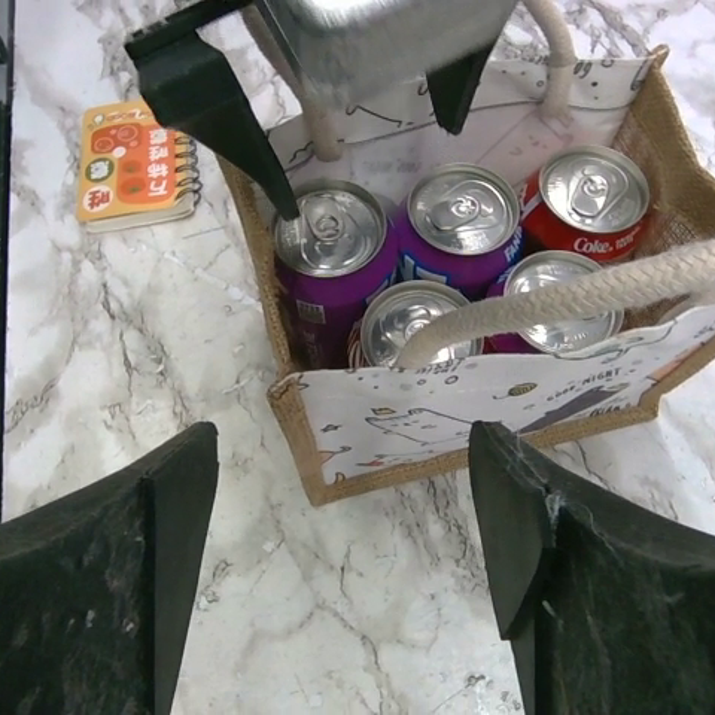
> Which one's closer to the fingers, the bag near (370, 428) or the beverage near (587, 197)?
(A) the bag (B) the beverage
A
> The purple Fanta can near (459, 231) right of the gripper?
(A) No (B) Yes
B
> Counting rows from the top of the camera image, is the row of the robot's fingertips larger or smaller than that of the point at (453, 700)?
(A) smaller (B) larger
A
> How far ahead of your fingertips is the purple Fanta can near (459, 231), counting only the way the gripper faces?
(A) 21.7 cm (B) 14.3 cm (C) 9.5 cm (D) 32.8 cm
B
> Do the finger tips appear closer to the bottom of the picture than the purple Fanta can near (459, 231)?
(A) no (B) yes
B
